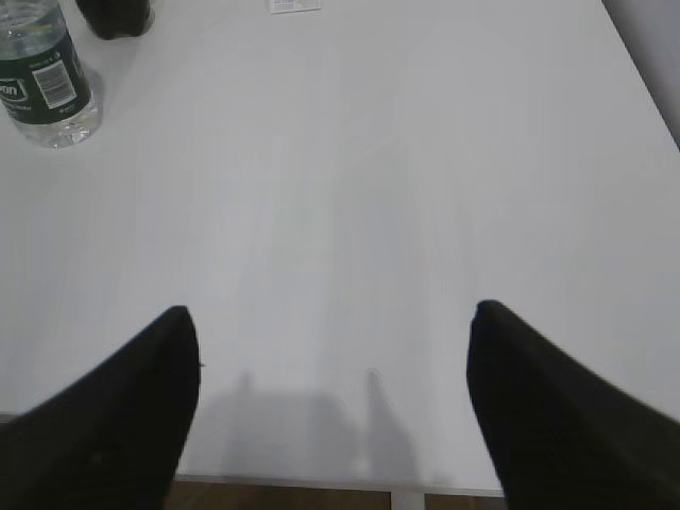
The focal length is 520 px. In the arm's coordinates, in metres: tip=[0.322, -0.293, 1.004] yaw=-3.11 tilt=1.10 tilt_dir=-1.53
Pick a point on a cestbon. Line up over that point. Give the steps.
Cestbon: at (43, 74)
Where the gripper would land: (338, 503)
Offset right in the image ≈ -0.176 m
Offset up in the image ≈ 0.224 m
Image right, in the arm's axes = (cos(yaw), sin(yaw)) = (cos(-3.11), sin(-3.11)) = (-1.000, -0.032)
Image up, in the arm's axes = (-sin(yaw), cos(yaw)) = (0.032, -1.000)
Move = offset right × image right + offset up × image up = -0.176 × (-1.000, -0.032) + 0.224 × (0.032, -1.000) = (0.183, -0.218) m
Goal = tip + move = (0.322, -0.293) + (0.183, -0.218) = (0.505, -0.511) m
Length of the move = √(0.183² + (-0.218)²) = 0.285 m
Already lined up (within 0.02 m)? 0.285 ≥ 0.02, so no
